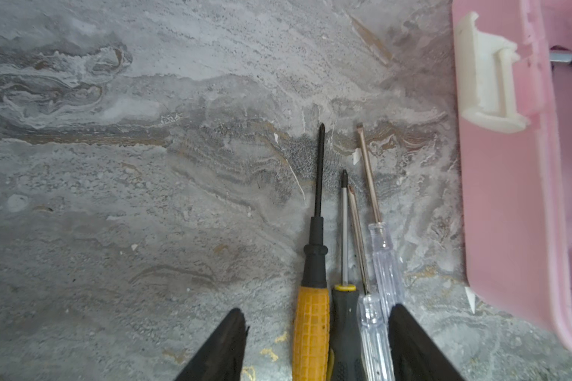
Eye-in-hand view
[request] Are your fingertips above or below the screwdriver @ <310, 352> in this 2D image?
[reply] Above.
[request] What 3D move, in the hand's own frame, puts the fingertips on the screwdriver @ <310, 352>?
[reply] Left: 0.2 cm, then down: 6.3 cm, then forward: 2.7 cm.
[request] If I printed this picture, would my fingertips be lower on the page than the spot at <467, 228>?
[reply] Yes.
